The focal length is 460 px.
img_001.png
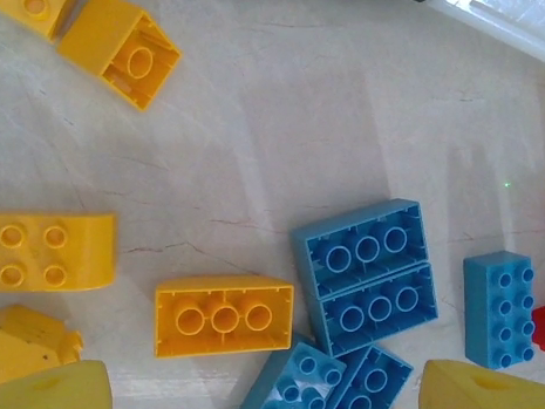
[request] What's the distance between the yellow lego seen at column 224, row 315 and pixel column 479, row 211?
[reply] 16.3 centimeters
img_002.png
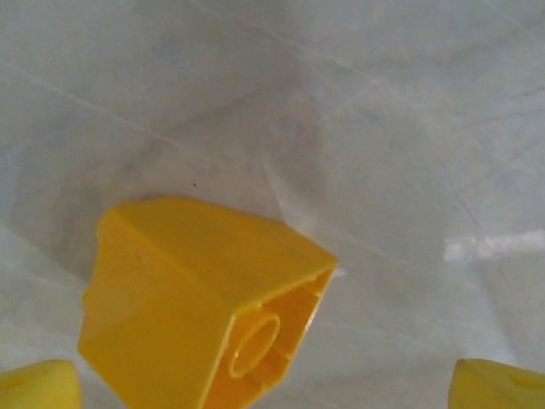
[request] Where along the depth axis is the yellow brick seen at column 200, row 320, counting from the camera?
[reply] 6.4 centimeters from the camera.
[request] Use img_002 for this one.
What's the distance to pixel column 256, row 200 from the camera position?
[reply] The depth is 8.9 centimeters.
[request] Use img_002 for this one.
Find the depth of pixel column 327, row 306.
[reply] Close to 10.1 centimeters.
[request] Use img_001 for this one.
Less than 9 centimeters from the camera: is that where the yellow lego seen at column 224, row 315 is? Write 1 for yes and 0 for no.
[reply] 0
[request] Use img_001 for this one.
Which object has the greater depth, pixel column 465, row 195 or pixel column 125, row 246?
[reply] I think pixel column 465, row 195.
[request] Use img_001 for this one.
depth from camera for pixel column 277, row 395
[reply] Close to 22.4 centimeters.
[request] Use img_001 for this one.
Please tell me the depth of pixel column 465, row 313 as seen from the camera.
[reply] That's 27.8 centimeters.
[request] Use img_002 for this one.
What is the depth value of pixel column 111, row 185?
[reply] 8.5 centimeters.
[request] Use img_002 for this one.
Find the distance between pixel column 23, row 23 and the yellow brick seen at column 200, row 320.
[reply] Around 5.4 centimeters.
